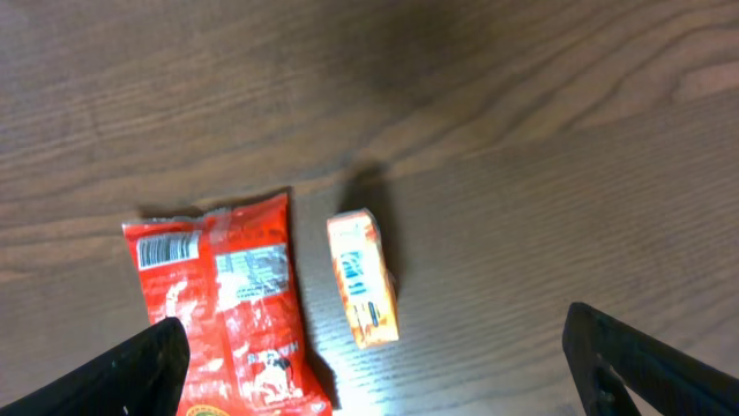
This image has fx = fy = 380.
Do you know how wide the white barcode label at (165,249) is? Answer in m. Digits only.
0.019

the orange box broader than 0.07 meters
No.

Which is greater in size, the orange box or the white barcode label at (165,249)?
orange box

